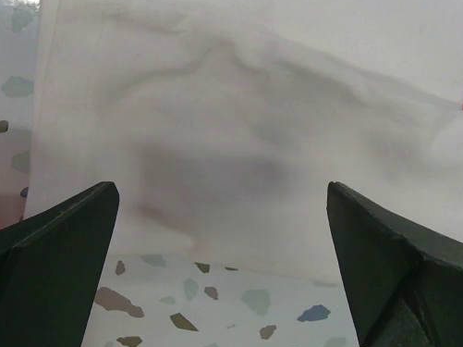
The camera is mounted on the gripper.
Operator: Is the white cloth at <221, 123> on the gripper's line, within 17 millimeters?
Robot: yes
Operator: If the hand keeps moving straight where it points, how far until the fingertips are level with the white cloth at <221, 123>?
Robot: Close to 0.044 meters.
